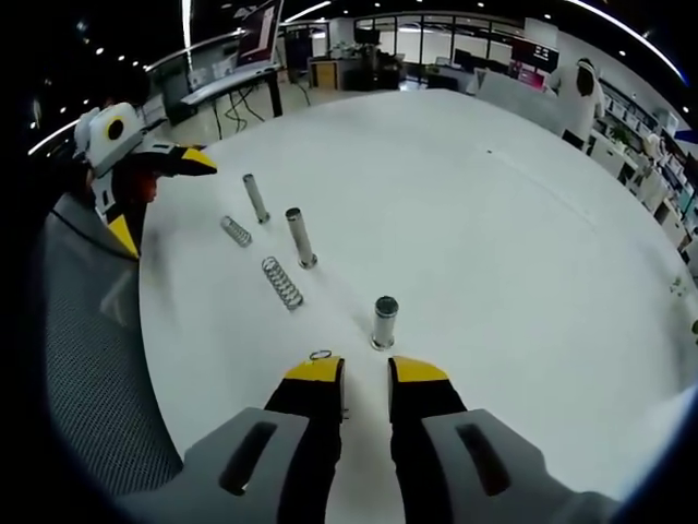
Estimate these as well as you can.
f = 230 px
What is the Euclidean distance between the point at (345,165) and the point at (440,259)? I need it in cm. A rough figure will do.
approximately 20 cm
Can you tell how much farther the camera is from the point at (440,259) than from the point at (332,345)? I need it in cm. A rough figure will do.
approximately 4 cm
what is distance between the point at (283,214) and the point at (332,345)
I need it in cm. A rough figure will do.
approximately 16 cm
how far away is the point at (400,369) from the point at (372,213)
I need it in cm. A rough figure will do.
approximately 18 cm
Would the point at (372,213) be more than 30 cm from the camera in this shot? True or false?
false
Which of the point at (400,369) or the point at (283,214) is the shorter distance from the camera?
the point at (400,369)
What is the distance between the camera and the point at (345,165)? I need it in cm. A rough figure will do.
approximately 32 cm
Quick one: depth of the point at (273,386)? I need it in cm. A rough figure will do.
approximately 14 cm
